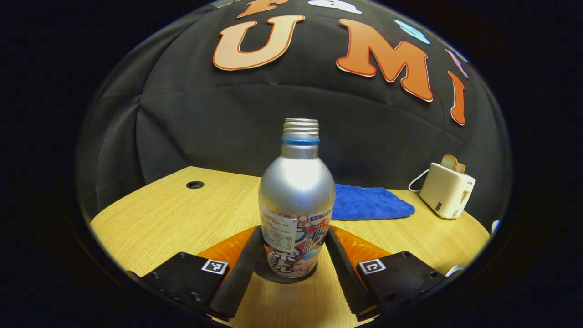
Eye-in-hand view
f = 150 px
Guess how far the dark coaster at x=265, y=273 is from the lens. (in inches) ~5.1 inches
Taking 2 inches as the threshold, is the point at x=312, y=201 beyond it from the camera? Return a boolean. true
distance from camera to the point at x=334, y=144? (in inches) ~15.2 inches
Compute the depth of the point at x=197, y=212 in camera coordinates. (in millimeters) ~234 millimeters
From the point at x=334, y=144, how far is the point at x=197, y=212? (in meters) ~0.384 meters
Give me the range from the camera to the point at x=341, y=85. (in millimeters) ~314 millimeters
